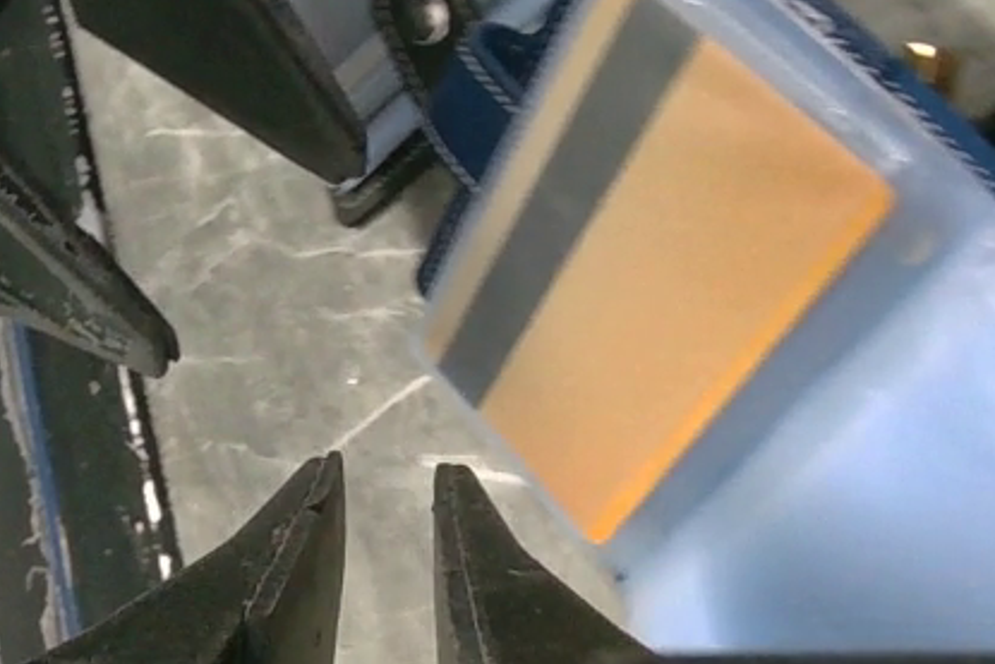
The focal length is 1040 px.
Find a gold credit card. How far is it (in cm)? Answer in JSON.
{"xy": [677, 214], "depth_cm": 15.7}
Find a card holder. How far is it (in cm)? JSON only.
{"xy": [917, 463], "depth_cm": 13.8}
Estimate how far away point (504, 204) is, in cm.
18.3
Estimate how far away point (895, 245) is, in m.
0.136
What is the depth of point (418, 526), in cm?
24.1
